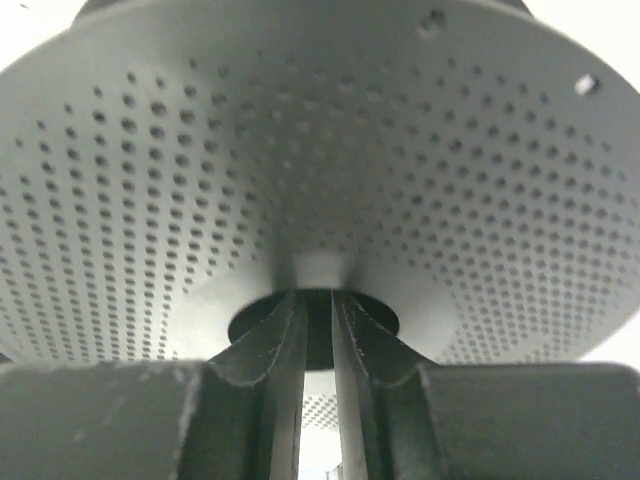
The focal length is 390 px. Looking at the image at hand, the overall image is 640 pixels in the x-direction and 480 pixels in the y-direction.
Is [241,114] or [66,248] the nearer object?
[241,114]

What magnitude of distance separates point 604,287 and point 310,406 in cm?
13.0

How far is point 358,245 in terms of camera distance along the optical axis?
0.340 feet

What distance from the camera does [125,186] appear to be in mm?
92

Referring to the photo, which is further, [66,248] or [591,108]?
[66,248]

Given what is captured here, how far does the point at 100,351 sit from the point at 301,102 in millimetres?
117

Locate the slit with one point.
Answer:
[319,296]

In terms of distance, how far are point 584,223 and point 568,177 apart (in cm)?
1.7

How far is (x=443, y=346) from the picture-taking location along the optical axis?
137 millimetres

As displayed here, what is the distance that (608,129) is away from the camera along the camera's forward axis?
0.265 feet

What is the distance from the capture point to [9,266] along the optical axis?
0.356ft

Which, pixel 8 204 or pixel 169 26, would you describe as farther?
pixel 8 204

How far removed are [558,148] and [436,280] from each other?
4.6 centimetres

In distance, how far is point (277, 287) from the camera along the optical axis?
11.4 cm

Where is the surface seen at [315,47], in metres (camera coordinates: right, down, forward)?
(-0.001, -0.037, 0.072)

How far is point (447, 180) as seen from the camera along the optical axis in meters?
0.090

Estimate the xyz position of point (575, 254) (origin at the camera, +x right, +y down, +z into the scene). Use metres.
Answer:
(0.070, 0.003, 0.106)

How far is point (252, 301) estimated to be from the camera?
0.119 meters
